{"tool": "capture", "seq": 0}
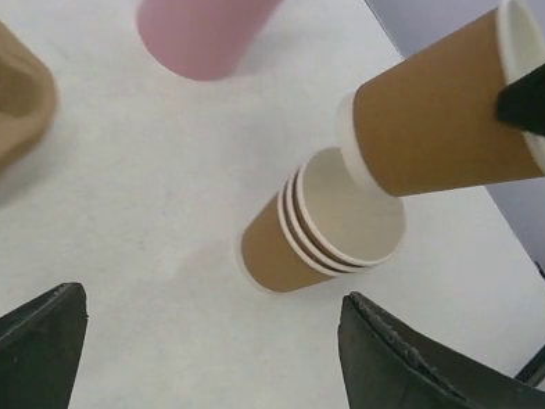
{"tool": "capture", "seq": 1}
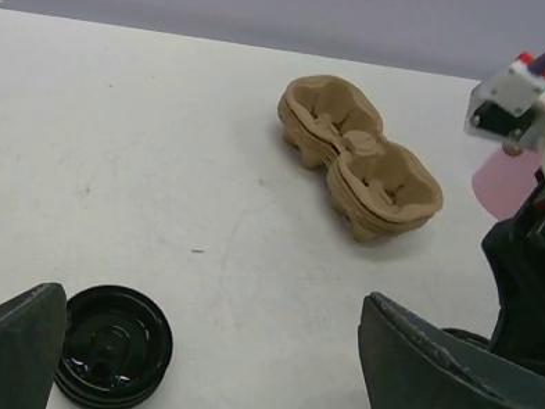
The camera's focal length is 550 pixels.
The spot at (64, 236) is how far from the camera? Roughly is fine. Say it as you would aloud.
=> Forty-eight centimetres
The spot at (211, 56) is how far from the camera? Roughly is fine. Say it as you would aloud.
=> Seventy-three centimetres
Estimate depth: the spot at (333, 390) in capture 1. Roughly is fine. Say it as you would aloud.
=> Forty-seven centimetres
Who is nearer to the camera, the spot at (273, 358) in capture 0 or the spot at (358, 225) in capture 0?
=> The spot at (358, 225) in capture 0
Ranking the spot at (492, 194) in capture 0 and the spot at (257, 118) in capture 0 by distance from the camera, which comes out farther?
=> The spot at (492, 194) in capture 0
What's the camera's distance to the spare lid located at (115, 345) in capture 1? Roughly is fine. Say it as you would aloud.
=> Forty centimetres
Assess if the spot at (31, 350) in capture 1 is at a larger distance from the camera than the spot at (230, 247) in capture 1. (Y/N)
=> N
